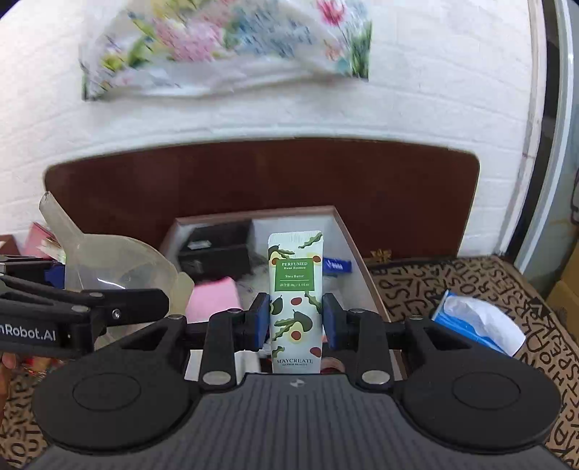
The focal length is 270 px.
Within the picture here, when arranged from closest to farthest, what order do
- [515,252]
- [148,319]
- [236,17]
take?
[148,319] < [236,17] < [515,252]

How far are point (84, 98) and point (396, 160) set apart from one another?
523mm

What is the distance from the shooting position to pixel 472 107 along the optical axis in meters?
0.411

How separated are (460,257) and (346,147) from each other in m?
0.351

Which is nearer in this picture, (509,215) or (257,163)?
(257,163)

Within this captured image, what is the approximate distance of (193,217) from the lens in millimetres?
415

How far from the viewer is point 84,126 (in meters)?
0.336

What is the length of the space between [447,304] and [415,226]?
20.1 cm

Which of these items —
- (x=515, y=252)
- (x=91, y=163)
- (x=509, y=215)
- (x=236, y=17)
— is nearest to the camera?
(x=236, y=17)

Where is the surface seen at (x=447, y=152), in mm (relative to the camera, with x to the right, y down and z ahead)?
(267, -147, 410)

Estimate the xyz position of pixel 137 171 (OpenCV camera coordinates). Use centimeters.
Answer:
(-26.2, -10.5, 37.7)

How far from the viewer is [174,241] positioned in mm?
387

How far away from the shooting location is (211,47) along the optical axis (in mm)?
288

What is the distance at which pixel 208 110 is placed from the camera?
0.373m

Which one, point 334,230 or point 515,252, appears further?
point 515,252

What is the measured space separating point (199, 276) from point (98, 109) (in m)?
0.342

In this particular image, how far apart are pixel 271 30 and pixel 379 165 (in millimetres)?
266

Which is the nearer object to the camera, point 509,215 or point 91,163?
point 91,163

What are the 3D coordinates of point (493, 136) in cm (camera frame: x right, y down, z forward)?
(42.6, -21.7, 44.4)

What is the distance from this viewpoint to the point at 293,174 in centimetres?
41.0

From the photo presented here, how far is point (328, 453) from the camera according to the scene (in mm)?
35

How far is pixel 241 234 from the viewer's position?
0.368 metres

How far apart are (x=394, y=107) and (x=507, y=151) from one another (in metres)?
0.329
